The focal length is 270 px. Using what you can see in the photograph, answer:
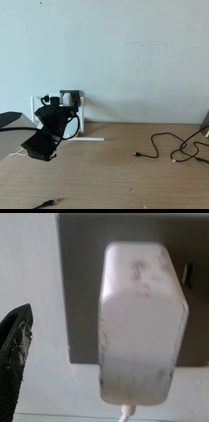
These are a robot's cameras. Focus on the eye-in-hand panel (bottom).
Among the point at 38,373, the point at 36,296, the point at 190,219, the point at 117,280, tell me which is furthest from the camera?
the point at 38,373

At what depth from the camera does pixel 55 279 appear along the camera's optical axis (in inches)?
5.89

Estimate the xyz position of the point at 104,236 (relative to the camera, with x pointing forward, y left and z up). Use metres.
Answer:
(0.125, 0.000, 0.037)

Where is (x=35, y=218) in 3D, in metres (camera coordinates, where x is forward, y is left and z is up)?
(0.132, 0.034, 0.048)

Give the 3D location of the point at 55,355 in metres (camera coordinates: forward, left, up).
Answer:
(0.183, 0.033, -0.026)

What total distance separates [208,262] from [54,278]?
3.15 inches

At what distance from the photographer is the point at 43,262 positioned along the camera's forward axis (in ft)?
0.474

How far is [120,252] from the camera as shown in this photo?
0.114m

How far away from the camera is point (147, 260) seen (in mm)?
106

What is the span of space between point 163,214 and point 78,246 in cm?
4.1

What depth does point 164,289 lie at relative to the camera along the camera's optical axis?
0.087 m

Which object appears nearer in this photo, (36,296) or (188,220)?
(188,220)

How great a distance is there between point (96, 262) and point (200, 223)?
50mm

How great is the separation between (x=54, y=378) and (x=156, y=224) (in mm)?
130

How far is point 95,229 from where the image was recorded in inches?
4.86

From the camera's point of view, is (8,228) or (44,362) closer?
(8,228)

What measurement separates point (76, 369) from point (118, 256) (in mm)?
104

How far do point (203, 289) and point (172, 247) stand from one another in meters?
0.028

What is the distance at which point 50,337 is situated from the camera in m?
0.174

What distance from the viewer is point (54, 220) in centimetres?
13.2

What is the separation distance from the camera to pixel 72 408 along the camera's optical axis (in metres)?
0.219

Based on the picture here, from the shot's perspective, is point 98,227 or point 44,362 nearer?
point 98,227

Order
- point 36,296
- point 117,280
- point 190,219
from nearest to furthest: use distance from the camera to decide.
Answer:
1. point 117,280
2. point 190,219
3. point 36,296
